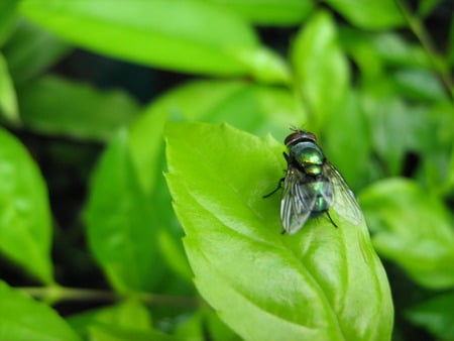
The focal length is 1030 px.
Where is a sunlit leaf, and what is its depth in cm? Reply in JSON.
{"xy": [320, 67], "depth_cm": 14.9}
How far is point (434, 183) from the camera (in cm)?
13.3
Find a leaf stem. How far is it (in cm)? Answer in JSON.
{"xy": [104, 296], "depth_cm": 13.0}
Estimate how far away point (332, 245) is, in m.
0.099
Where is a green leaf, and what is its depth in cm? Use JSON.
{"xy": [211, 110], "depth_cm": 15.9}
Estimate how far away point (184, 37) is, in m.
0.159
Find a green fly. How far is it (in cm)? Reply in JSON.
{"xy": [312, 185], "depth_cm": 10.9}
